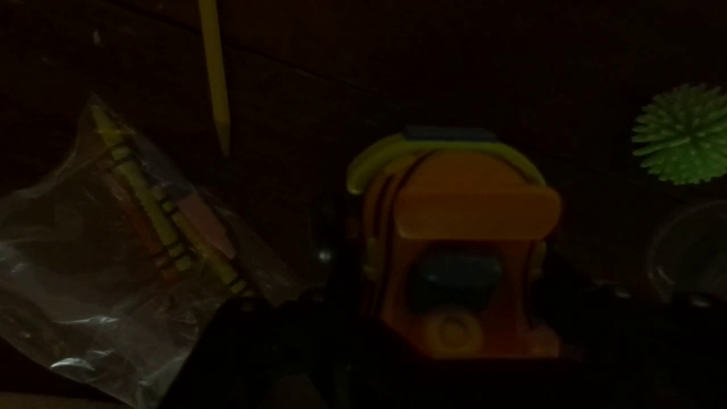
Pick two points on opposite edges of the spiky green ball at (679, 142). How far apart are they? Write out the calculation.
Real size: about 4.0 cm
Edges: (679, 87), (679, 184)
Size in pixels = 184 - 87 = 97 px
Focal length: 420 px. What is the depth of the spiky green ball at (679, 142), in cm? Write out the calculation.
Distance from the camera = focal length * real size / size in pixels = 420 * 4.0 / 97 = 17.3 cm
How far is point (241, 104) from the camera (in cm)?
18.9
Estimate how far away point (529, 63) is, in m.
0.180
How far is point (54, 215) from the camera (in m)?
0.184
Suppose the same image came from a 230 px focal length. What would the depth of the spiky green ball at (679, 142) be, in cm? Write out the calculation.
Distance from the camera = focal length * real size / size in pixels = 230 * 4.0 / 97 = 9.5 cm
